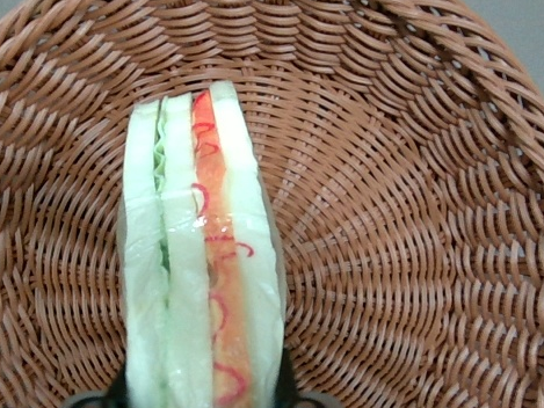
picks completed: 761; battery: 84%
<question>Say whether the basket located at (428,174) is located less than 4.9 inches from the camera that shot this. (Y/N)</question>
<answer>N.</answer>
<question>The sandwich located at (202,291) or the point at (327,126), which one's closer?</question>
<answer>The sandwich located at (202,291).</answer>
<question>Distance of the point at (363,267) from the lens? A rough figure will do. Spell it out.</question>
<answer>Nine inches.</answer>
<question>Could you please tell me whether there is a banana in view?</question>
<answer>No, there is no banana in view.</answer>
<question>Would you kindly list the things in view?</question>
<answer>Sandwich, wicker basket, parts of the gripper</answer>
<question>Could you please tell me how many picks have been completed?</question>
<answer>761 picks</answer>
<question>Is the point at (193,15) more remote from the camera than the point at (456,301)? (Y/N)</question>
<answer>N.</answer>
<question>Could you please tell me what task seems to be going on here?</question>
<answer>Picking or placing a sandwich</answer>
